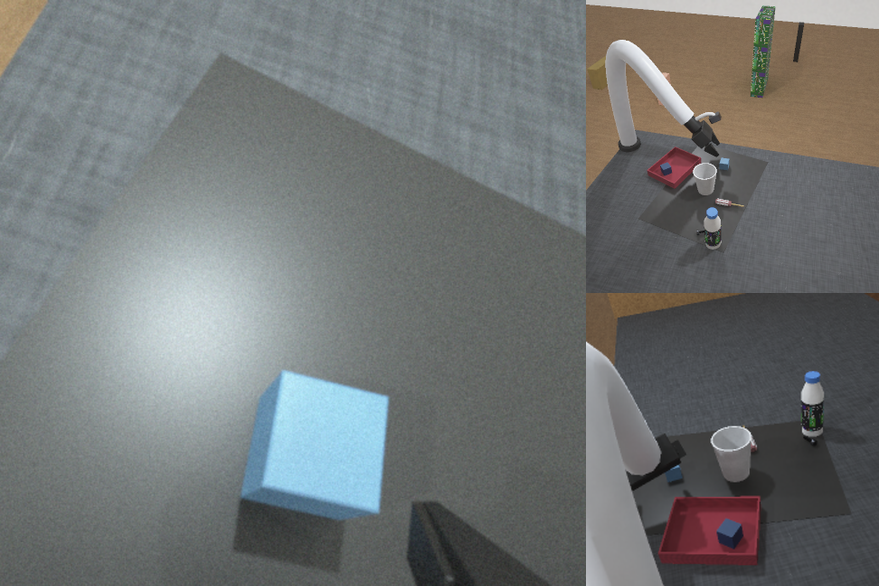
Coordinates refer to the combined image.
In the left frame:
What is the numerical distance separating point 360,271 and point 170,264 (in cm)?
7.3

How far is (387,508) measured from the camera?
0.184 meters

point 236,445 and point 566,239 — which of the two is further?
point 566,239

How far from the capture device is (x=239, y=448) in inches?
7.04

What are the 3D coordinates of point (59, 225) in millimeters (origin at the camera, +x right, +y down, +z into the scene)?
(-83, -24, 195)

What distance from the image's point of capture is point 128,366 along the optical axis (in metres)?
0.180

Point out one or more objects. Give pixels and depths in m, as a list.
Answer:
- block (318, 448): 0.153 m

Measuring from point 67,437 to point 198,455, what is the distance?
1.57 inches

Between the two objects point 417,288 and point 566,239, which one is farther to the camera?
point 566,239

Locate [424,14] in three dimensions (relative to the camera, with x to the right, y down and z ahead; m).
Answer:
(0.069, -0.147, 0.300)

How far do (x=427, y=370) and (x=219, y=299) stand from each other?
8.0cm

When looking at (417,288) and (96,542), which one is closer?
(96,542)

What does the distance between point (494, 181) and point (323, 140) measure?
0.082 m

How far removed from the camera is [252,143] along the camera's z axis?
232 millimetres

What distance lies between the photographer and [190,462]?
0.173 meters

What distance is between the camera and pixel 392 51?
0.281 m

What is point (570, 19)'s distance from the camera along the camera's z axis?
33.3 centimetres

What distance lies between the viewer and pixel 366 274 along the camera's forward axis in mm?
220
